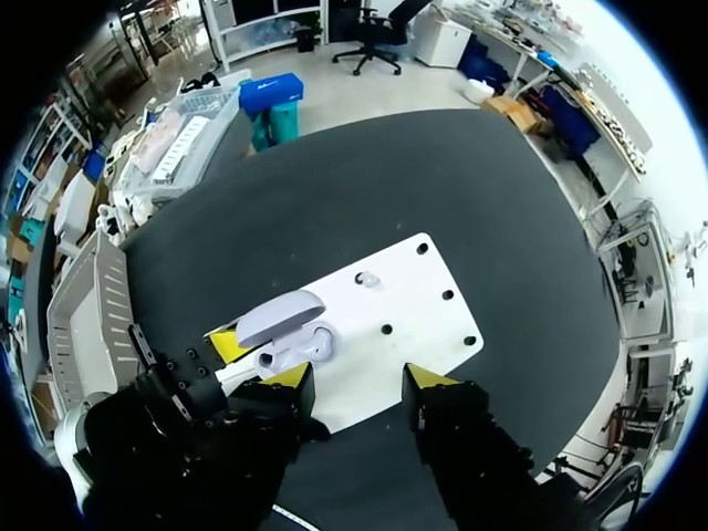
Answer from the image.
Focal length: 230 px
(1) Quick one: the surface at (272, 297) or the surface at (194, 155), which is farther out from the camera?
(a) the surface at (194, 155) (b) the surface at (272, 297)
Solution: (a) the surface at (194, 155)
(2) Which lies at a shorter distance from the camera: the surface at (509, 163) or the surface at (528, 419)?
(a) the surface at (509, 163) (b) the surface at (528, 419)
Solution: (b) the surface at (528, 419)
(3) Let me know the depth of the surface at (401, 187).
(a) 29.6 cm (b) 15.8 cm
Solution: (a) 29.6 cm
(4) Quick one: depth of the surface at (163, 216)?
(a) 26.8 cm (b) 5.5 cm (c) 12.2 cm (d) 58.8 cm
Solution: (a) 26.8 cm
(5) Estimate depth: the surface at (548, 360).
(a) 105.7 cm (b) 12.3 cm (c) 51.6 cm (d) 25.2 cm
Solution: (d) 25.2 cm
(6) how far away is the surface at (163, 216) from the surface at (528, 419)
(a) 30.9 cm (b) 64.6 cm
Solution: (b) 64.6 cm
